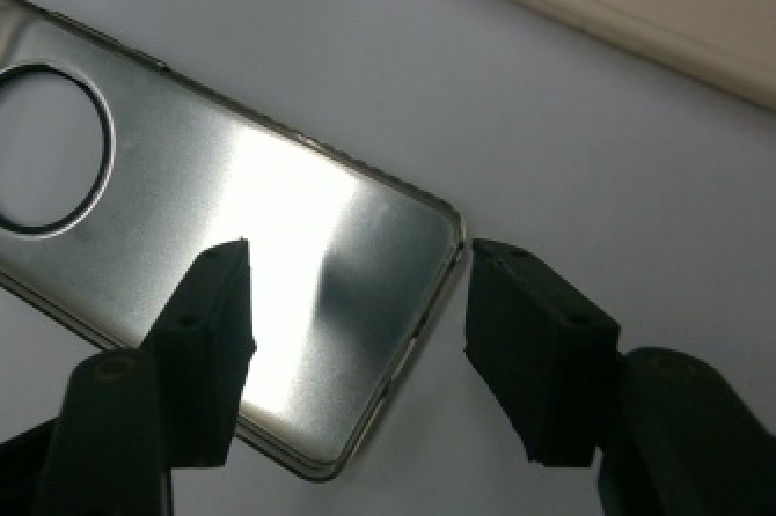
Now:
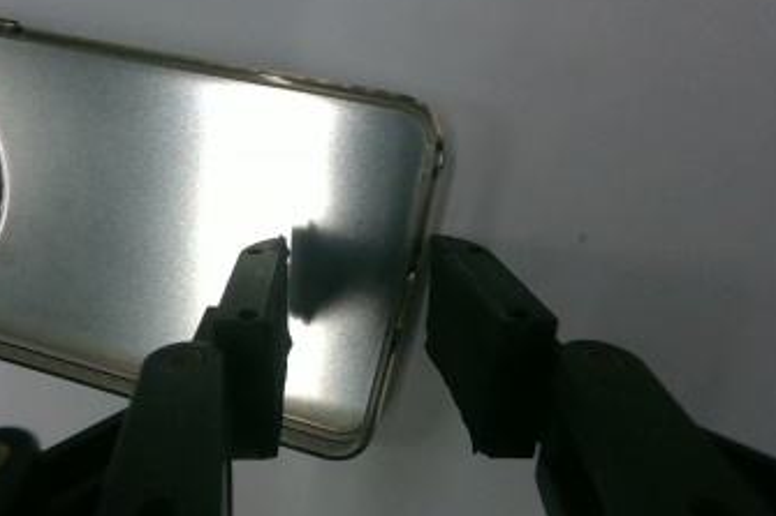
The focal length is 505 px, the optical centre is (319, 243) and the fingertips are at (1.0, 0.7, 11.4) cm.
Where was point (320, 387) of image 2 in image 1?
[309, 418]
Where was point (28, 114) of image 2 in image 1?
[145, 132]
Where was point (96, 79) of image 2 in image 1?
[207, 120]
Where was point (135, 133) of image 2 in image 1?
[215, 165]
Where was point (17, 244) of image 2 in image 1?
[96, 227]
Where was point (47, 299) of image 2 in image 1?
[104, 279]
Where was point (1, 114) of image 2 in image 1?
[124, 126]
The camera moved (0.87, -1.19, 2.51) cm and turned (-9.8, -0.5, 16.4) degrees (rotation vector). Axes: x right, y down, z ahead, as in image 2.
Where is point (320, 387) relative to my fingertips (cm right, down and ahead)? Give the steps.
Match in image 1: (309, 418)
Lens distortion: small
With the camera's turn undone = (309, 418) rotated by (9.8, 0.5, -16.4) degrees = (349, 322)
Shift in y = 322 - 387 = -65 px
Pixels from centre = 322 - 243 = 79 px
Depth = (focal length * move down - pixels from centre * move ahead) / shift = (505 * (-1.19) - 79 * 2.51) / (-65) = (-600.95 - 198.29) / (-65) = -799.24 / (-65) = 12.3 cm
Right of the camera = (x - centre x) * depth / focal length = (320 - 319) * 12.3 / 505 = 0.0 cm
Down from the camera = (y - centre y) * depth / focal length = (387 - 243) * 12.3 / 505 = 3.5 cm
Offset = (right, down, depth) - fingertips = (0.0, 3.5, 12.3) - (1.0, 0.7, 11.4) = (-1.0, 2.8, 0.9) cm
Between the fingers? no
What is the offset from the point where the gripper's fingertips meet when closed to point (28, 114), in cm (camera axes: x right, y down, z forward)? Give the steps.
Match in image 1: (145, 132)
Lens distortion: small
With the camera's turn undone = (145, 132) rotated by (9.8, 0.5, -16.4) degrees = (104, 96)
Shift in x = 104 - 28 = 76 px
Pixels from centre = 104 - 319 = -215 px
Depth = (focal length * move right - pixels from centre * move ahead) / shift = (505 * 0.87 - (-215) * 2.51) / 76 = (439.35 - (-539.65)) / 76 = 979 / 76 = 12.9 cm
Right of the camera = (x - centre x) * depth / focal length = (28 - 319) * 12.9 / 505 = -7.4 cm
Down from the camera = (y - centre y) * depth / focal length = (114 - 243) * 12.9 / 505 = -3.3 cm
Offset = (right, down, depth) - fingertips = (-7.4, -3.3, 12.9) - (1.0, 0.7, 11.4) = (-8.4, -4.0, 1.5) cm
Between the fingers? no
